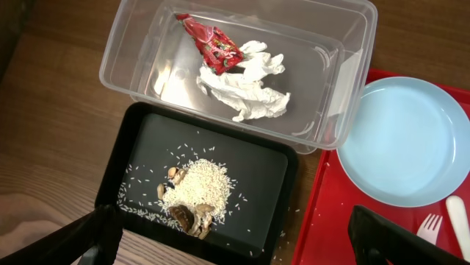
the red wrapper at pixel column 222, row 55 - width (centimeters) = 5
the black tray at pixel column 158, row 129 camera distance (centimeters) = 39
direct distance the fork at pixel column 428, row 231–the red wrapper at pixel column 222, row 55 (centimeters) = 39
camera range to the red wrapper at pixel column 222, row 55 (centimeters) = 36
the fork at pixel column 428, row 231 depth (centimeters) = 33
